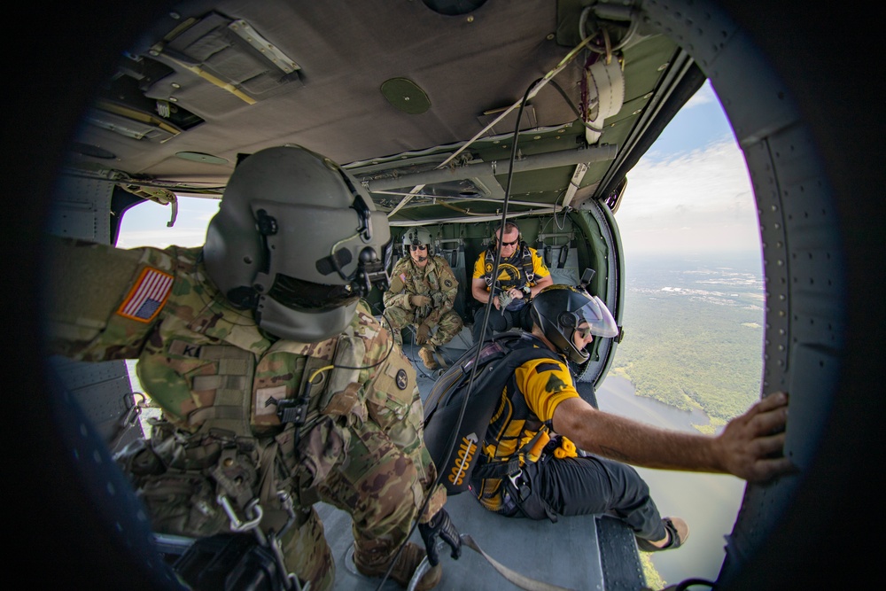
Side to side, the width of the tactical vest at (241,418) is about 42 centimetres.
The width across the soldier in camouflage uniform at (422,297) works out to 55 centimetres.
In the real scene, the soldier in camouflage uniform at (422,297) and the tactical vest at (241,418) are separated by 192 centimetres, point to point.
